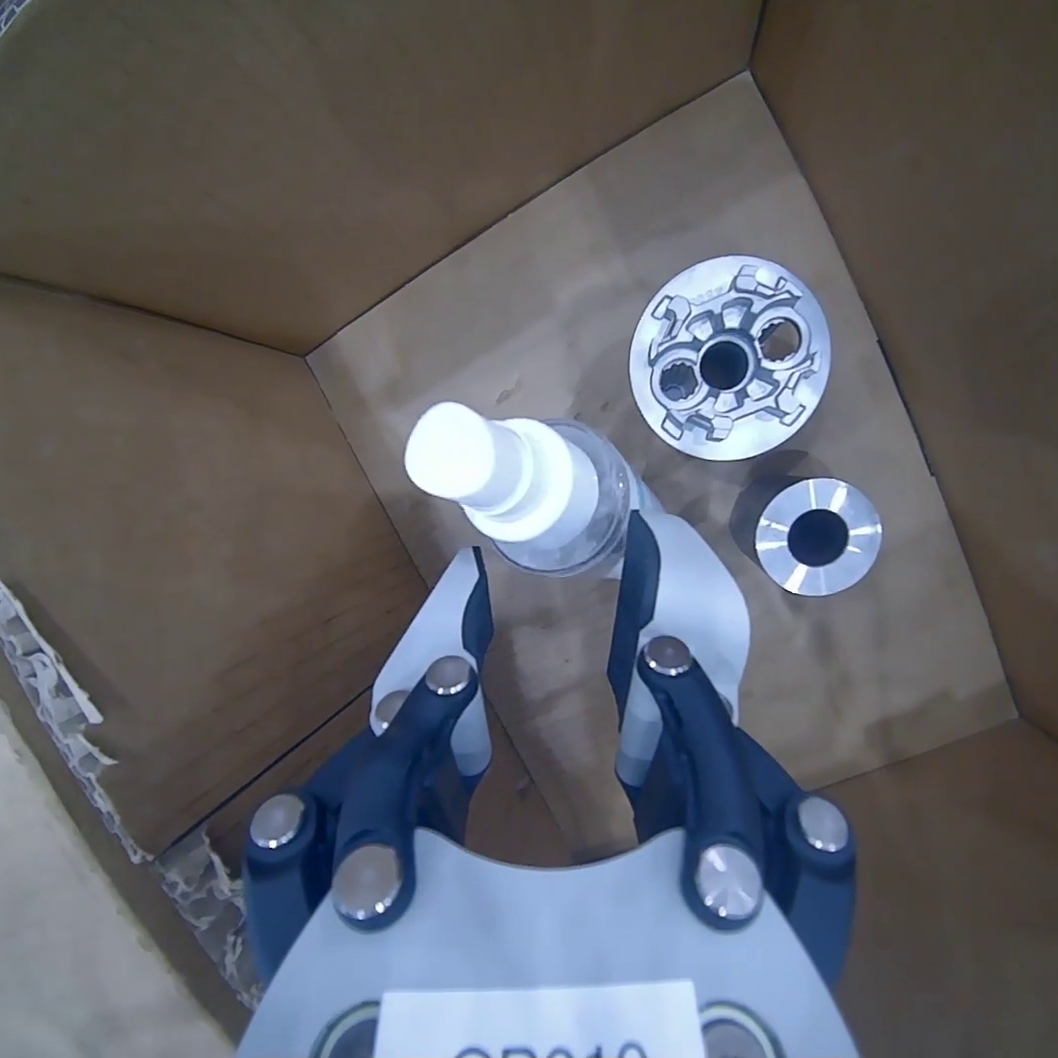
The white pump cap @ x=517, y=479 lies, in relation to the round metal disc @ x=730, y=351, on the left side of it in the image.
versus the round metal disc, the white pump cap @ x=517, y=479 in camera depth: closer
